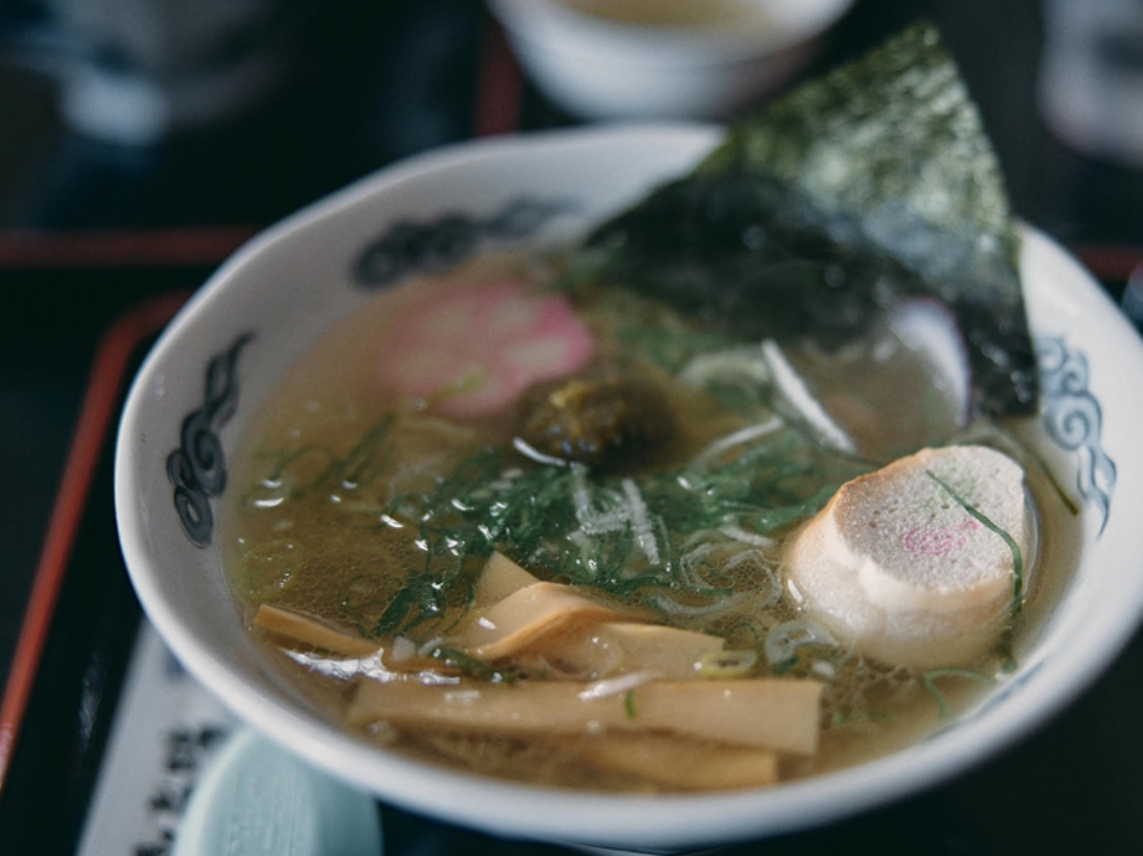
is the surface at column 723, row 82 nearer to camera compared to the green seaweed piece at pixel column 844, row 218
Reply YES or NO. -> NO.
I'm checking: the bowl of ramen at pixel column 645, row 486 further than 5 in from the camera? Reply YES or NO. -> YES.
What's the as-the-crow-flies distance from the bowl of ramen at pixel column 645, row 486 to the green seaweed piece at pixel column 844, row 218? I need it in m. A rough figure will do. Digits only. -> 0.09
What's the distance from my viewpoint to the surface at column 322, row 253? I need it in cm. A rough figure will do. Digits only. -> 30
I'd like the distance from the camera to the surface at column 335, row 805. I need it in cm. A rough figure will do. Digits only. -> 24
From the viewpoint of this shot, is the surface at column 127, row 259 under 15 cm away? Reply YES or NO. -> NO.
